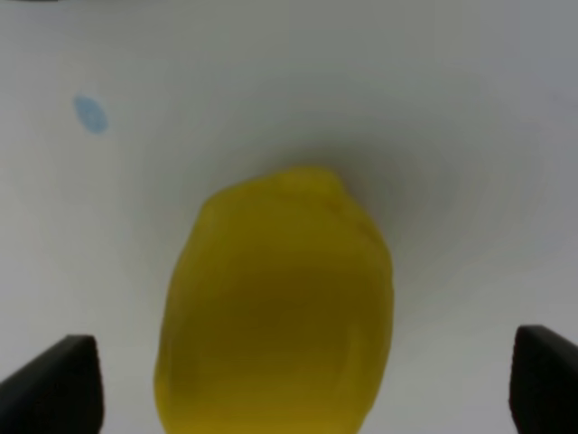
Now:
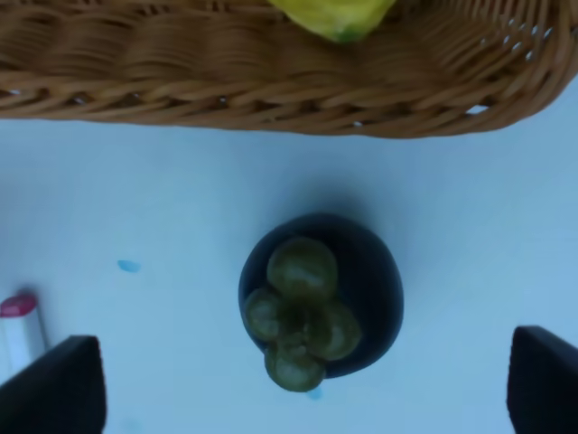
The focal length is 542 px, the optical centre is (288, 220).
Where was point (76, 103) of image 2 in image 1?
out of view
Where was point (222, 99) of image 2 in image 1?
out of view
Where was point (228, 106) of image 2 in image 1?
out of view
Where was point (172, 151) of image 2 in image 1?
out of view
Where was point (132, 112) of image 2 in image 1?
out of view
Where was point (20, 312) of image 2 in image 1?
out of view
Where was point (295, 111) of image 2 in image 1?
out of view
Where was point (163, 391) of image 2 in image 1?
out of view
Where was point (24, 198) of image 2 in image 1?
out of view
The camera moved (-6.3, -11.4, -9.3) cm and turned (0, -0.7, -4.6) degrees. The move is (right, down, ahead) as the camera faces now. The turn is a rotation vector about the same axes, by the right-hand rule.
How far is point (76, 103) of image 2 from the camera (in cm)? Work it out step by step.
Match in image 1: out of view, so can't triangulate
Depth ≈ 15.4 cm
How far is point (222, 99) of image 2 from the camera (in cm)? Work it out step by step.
Match in image 1: out of view, so can't triangulate
Depth ≈ 15.1 cm
